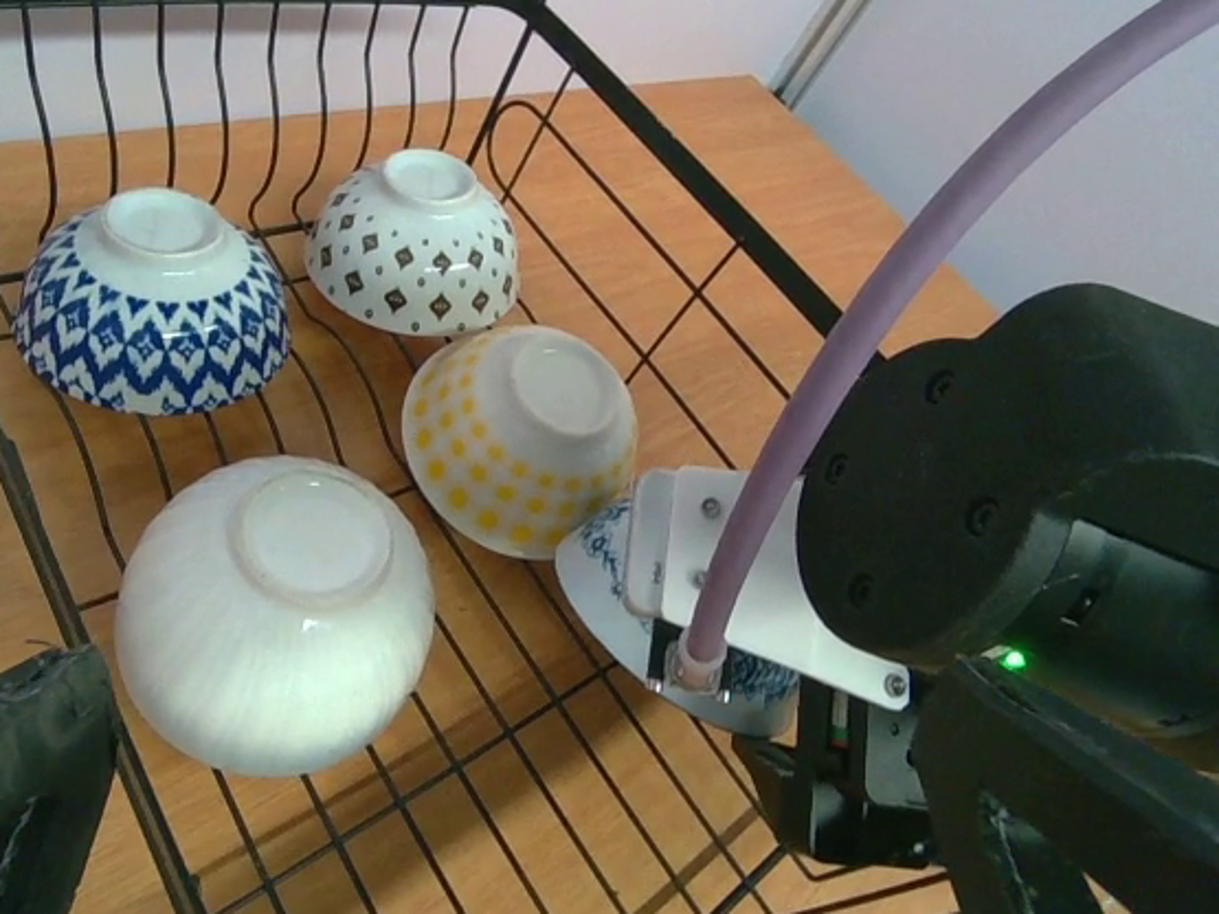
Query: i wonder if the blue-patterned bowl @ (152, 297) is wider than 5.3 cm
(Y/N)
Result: Y
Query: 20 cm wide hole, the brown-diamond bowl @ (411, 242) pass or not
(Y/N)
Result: Y
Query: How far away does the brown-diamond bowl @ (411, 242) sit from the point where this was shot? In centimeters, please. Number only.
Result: 40.8
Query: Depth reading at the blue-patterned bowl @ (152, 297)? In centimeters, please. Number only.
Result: 33.3
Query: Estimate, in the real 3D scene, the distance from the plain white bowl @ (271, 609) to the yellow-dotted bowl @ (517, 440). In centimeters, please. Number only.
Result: 13.2
